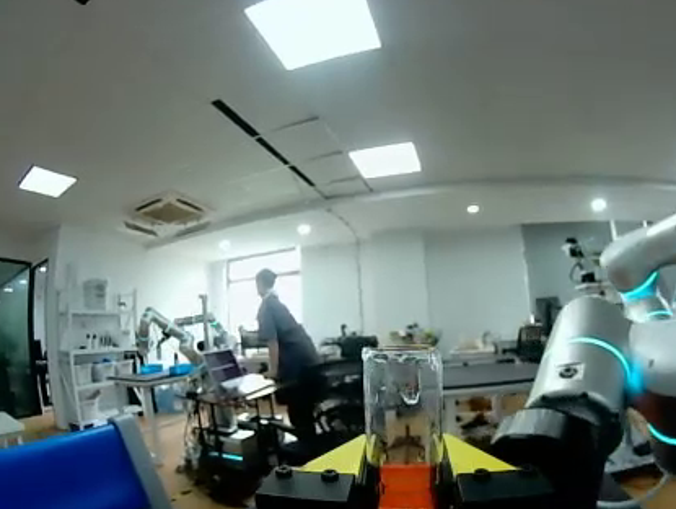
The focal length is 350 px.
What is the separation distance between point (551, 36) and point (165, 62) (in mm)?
2269

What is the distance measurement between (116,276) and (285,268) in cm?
281.0

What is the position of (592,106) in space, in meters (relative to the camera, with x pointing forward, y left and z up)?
(2.029, -1.902, 1.289)

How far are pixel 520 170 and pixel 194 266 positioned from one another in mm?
5327

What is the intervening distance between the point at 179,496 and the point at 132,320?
3217 millimetres

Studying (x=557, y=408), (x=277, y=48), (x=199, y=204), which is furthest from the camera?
(x=199, y=204)

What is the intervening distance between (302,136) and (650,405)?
9.488 feet

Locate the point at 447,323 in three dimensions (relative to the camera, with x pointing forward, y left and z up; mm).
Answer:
(4916, -1624, -1026)

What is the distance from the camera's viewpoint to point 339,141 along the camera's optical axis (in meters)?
2.908

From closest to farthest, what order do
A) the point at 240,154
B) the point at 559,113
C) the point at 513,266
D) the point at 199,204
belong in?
the point at 559,113 → the point at 240,154 → the point at 199,204 → the point at 513,266

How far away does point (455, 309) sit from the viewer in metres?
4.933

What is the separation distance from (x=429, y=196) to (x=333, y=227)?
5.088ft

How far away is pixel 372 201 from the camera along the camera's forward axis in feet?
13.382

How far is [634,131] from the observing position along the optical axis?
213.6 centimetres

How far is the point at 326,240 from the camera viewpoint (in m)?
5.607

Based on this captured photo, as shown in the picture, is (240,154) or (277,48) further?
(240,154)

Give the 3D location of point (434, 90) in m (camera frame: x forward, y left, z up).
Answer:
(2.200, -0.618, 1.186)

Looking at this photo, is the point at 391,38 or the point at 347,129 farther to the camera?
the point at 347,129

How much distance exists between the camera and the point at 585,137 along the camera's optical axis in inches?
97.86

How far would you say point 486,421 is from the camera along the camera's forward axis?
2318 mm

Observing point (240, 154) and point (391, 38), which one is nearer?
point (391, 38)

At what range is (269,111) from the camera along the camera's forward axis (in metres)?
2.400

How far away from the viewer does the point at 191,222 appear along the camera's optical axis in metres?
4.409
